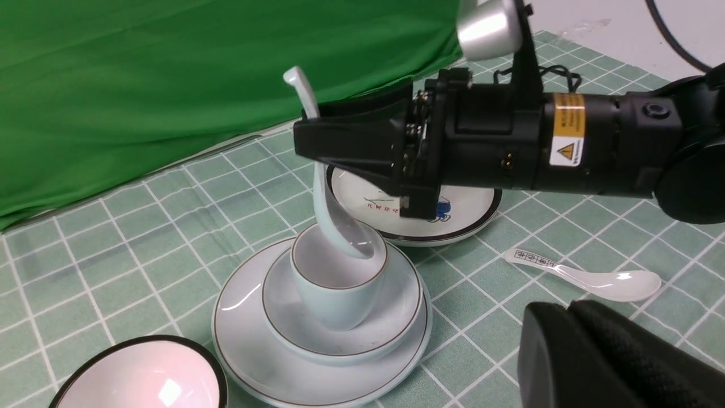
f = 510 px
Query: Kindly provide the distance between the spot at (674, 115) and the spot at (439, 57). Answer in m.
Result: Roughly 0.587 meters.
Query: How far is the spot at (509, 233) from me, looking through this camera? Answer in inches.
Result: Roughly 20.7 inches.
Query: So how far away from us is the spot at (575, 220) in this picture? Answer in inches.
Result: Roughly 21.4 inches.
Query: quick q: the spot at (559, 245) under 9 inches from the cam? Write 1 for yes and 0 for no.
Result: 0
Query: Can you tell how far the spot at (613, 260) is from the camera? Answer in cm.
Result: Roughly 50.0 centimeters.
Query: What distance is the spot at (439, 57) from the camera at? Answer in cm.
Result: Roughly 81.0 centimeters.
